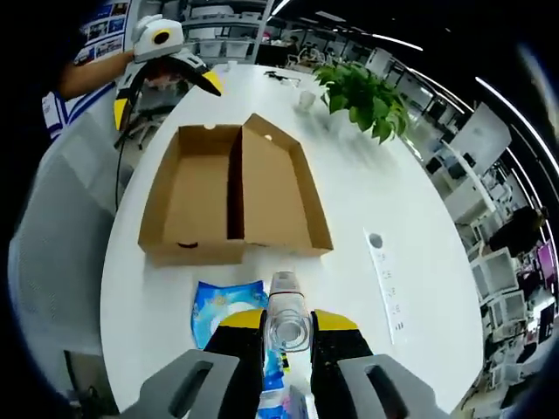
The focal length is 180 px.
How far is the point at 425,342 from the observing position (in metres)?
0.29

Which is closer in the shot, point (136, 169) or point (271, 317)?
point (271, 317)

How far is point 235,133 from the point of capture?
376 mm

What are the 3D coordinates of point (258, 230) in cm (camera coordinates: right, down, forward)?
(-4.1, 0.9, 25.6)

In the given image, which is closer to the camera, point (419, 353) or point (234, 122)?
point (419, 353)

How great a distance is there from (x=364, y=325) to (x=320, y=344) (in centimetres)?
29.5

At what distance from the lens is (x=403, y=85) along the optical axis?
3.64 metres

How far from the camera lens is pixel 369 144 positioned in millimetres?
685

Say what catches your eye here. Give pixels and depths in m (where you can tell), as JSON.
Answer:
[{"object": "small clear bottle", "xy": [286, 316]}, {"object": "blue wipes pack", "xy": [208, 305], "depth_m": 0.224}]

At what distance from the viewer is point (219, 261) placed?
274mm

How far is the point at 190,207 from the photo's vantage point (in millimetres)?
327

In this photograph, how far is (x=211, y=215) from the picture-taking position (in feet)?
1.09

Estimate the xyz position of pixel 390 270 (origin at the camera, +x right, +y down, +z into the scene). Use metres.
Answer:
(0.240, 0.107, 0.377)

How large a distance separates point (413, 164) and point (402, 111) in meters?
0.42

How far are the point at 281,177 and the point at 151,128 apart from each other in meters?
2.13

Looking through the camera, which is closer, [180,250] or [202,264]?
[180,250]

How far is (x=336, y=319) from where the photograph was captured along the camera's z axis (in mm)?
91

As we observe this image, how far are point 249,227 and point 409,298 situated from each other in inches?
15.65
